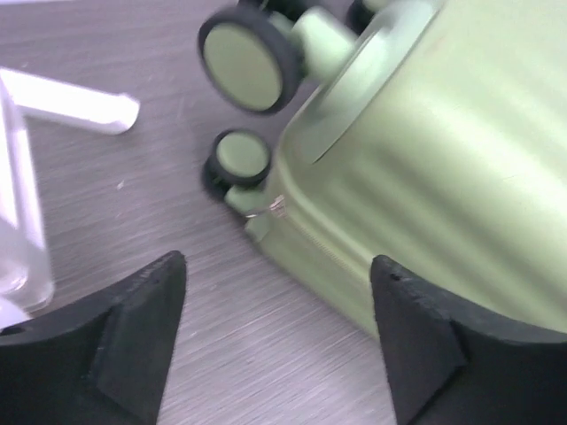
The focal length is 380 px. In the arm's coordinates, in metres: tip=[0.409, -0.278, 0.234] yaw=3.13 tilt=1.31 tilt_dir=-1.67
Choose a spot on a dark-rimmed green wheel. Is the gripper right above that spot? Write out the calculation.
Dark-rimmed green wheel: at (251, 59)
Going straight down, the gripper lands at: (200, 327)
Error right in the image ~ -0.015 m (as if seen from straight overhead; perspective puts the point's pixel right of the landing spot)
Error up in the image ~ 0.095 m
Image right, in the arm's axes = (cos(yaw), sin(yaw)) = (cos(3.13), sin(3.13)) = (-1.000, 0.012)
Image up, in the arm's axes = (-sin(yaw), cos(yaw)) = (-0.012, -1.000)
Move = error right * image right + error up * image up = -0.015 * (-1.000, 0.012) + 0.095 * (-0.012, -1.000) = (0.014, -0.095) m
Goal = tip + move = (0.409, -0.278) + (0.014, -0.095) = (0.423, -0.373) m
Length of the move = sqrt(0.014**2 + (-0.095)**2) = 0.096 m
Lined up (within 0.02 m)? 0.096 >= 0.02, so no
